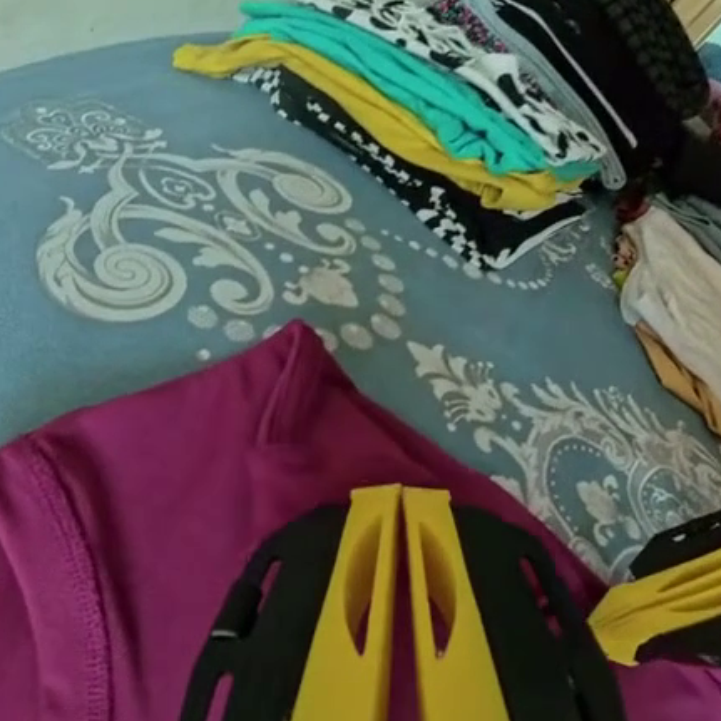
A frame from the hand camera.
Query: the depth at the pink short-sleeve shirt at (x=77, y=629)?
Result: 0.123 metres.
Query: The spot at pixel (x=47, y=554) — depth?
Result: 0.130 metres.
Query: Quick sanity check: the spot at pixel (x=572, y=656) more than 0.03 metres out from the camera? Reply YES or NO.
Result: YES.
Query: Is the spot at pixel (x=584, y=529) at less than 0.1 metres from the camera? Reply YES or NO.
Result: NO.
